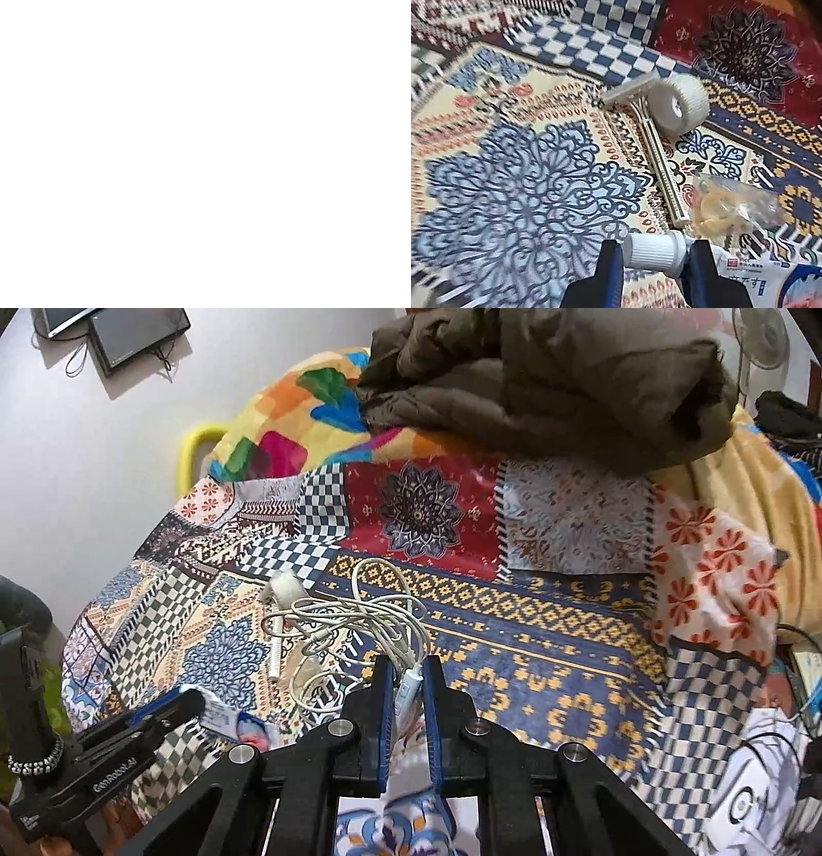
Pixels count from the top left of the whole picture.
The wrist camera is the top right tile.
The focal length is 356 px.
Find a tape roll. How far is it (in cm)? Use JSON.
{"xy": [679, 104], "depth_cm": 21.8}
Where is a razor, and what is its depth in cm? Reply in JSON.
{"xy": [657, 148], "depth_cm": 22.1}
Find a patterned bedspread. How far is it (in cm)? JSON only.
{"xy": [518, 188], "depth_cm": 18.6}
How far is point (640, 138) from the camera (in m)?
0.233
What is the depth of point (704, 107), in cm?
22.5
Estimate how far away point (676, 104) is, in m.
0.221
